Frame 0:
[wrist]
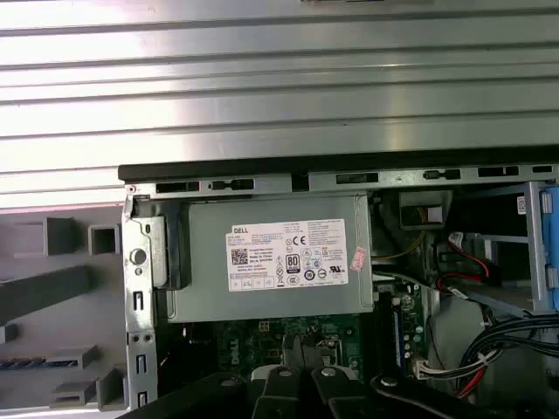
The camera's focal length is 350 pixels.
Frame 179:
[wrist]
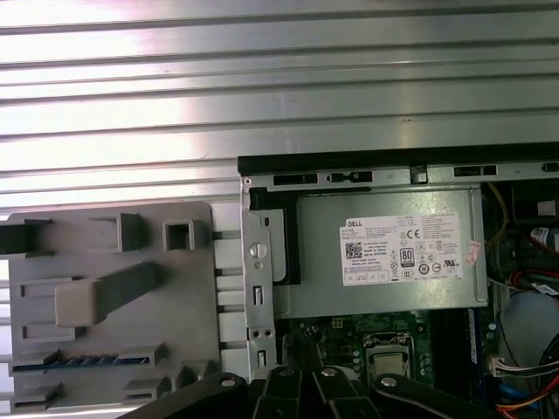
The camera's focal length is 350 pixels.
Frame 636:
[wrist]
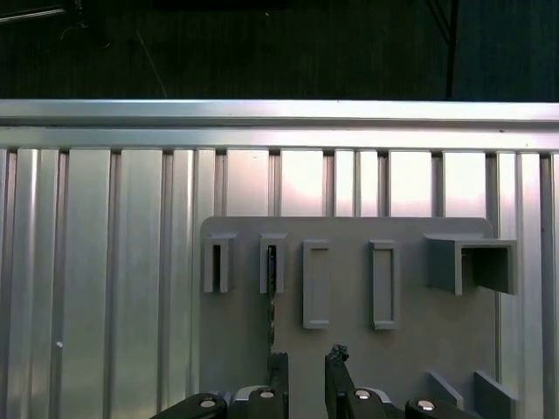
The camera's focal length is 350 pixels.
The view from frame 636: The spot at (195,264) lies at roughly 0.250 m from the camera.
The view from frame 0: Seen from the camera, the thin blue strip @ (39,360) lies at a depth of 0.354 m.
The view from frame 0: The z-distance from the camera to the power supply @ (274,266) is 0.223 m.
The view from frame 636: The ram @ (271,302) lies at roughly 0.235 m from the camera.
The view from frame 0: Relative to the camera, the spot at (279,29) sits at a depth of 0.387 m.
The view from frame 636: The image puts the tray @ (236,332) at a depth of 0.243 m.
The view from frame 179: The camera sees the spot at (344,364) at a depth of 0.352 m.
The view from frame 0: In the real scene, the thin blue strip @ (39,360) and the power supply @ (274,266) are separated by 0.302 m, point to point.
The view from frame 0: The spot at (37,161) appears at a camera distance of 0.378 m.
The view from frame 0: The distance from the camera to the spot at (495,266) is 0.299 m.
